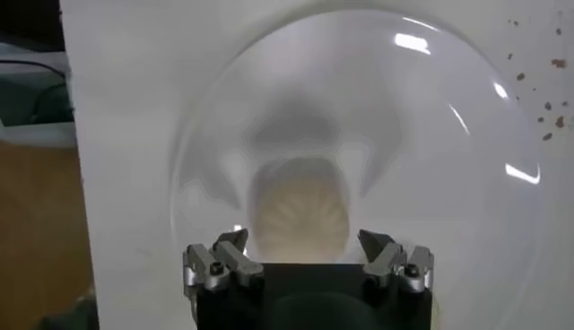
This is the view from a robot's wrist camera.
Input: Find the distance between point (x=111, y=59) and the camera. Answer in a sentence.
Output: It's about 24 centimeters away.
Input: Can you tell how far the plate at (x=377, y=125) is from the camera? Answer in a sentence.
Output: I'd say 26 centimeters.
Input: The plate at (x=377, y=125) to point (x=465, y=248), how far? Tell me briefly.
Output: Approximately 15 centimeters.
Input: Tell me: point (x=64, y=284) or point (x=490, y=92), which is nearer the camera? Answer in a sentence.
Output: The closer one is point (x=490, y=92).
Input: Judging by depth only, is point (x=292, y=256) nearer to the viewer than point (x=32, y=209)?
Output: yes
